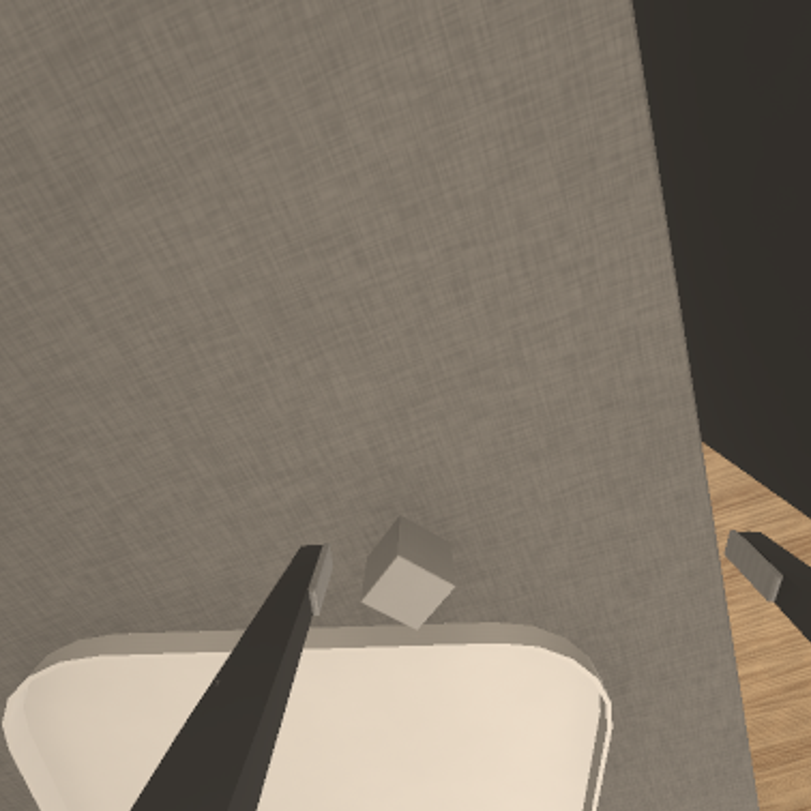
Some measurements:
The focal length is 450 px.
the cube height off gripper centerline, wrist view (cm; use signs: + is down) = 5
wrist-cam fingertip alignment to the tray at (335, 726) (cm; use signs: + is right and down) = [-8, 17]
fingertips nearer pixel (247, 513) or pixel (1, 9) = pixel (247, 513)
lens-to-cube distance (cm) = 17
